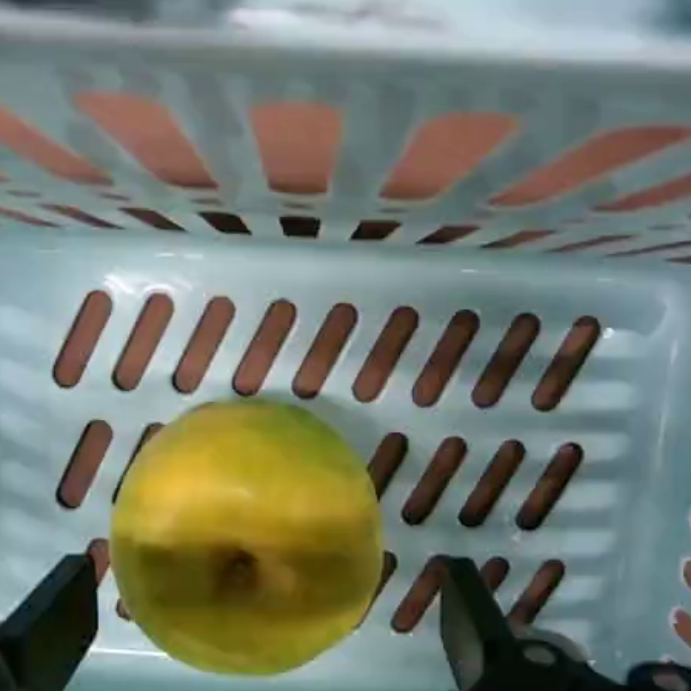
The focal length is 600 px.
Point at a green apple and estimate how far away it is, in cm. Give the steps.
Position in the image: (247, 537)
Opposite edges: (238, 399), (253, 675)
Apparent size = √((253 - 238)² + (675 - 399)²) = 276 px
Actual size ≈ 7.9 cm
Distance = focal length × actual size / apparent size = 600 × 7.9 / 276 = 17.2 cm
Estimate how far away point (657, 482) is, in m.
0.22
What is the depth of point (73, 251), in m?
0.21
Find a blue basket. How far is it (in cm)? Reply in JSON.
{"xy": [671, 328], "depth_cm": 21.0}
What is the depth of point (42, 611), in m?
0.11
